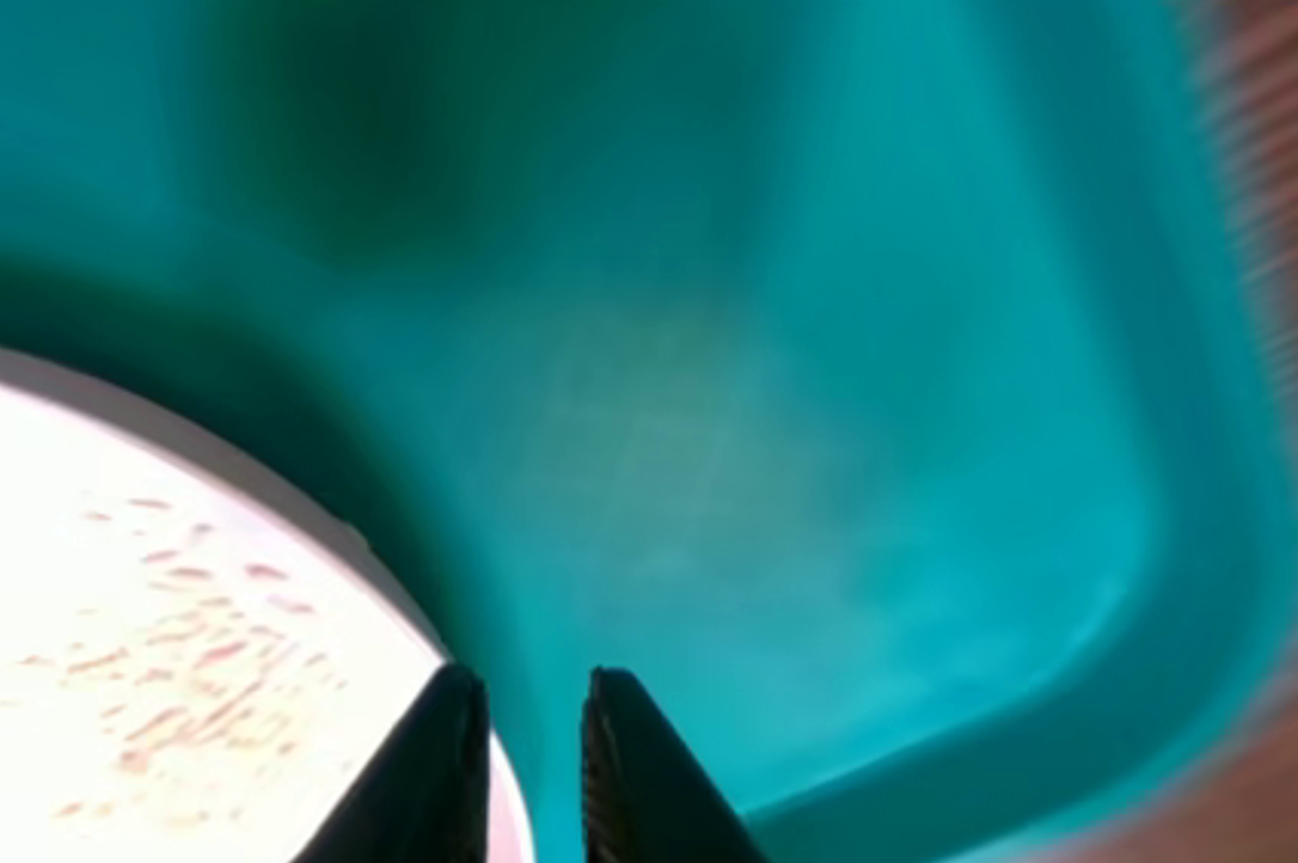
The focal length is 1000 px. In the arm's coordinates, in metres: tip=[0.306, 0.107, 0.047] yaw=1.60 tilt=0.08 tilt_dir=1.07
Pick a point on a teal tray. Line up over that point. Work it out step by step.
Teal tray: at (589, 160)
Spot straight below the gripper: (505, 437)
Error right in the picture ≈ 0.011 m
Error up in the picture ≈ 0.040 m
Picture right, in the arm's axes = (cos(yaw), sin(yaw)) = (cos(1.60), sin(1.60)) = (-0.029, 1.000)
Picture up, in the arm's axes = (-sin(yaw), cos(yaw)) = (-1.000, -0.029)
Move = error right × picture right + error up × picture up = 0.011 × (-0.029, 1.000) + 0.040 × (-1.000, -0.029) = (-0.040, 0.010) m
Goal = tip + move = (0.306, 0.107) + (-0.040, 0.010) = (0.266, 0.117) m
Distance to move = √((-0.040)² + 0.010²) = 0.041 m
Lined up before moving (within 0.02 m)? 0.041 ≥ 0.02, so no
